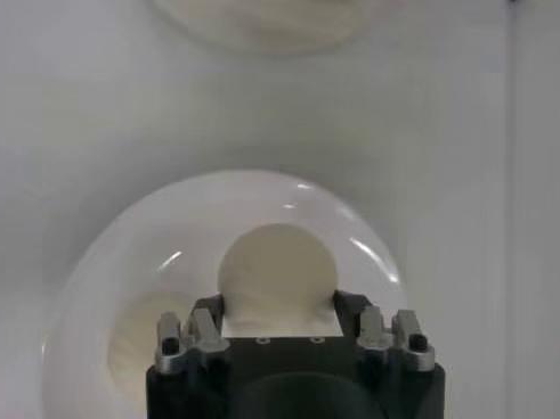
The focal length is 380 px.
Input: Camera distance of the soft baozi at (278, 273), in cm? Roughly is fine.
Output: 23
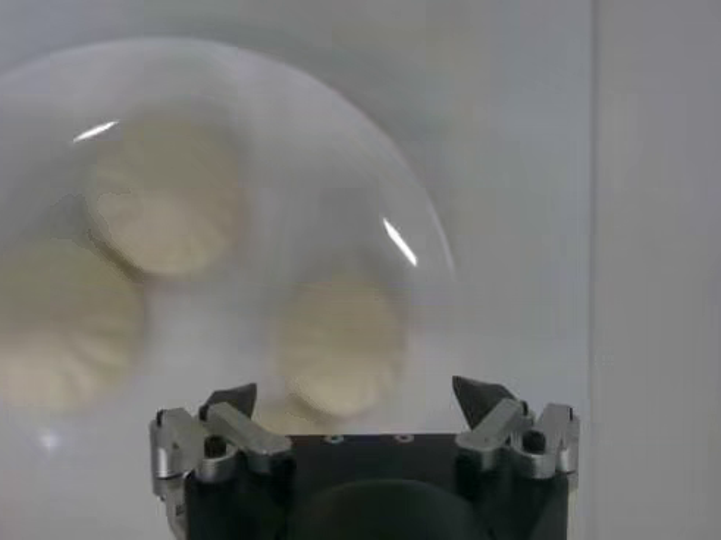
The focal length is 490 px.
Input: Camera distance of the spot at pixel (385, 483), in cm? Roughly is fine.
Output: 14
